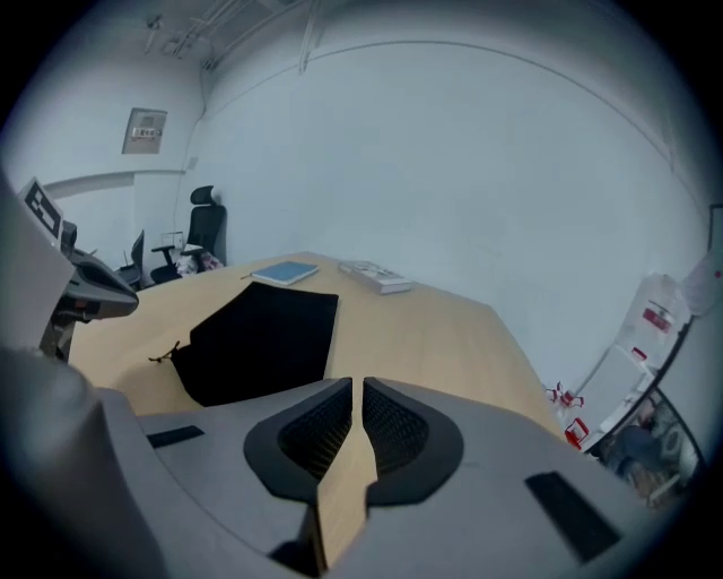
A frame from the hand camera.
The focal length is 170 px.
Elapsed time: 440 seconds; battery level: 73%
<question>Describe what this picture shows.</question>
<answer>A wide-angle view from a gripper shows a light wooden table with a black item, a blue book-like object and a pale box-like object on it, in a white-walled room with a black office chair in the background.</answer>
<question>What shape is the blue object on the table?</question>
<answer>Flat and rectangular</answer>
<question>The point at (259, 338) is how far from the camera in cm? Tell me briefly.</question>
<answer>Its depth is about 26.7 cm.</answer>
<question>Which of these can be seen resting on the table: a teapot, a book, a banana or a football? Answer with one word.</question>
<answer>Book</answer>
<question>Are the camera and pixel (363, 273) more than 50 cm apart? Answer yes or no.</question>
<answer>yes</answer>
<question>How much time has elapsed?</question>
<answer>440 seconds have elapsed.</answer>
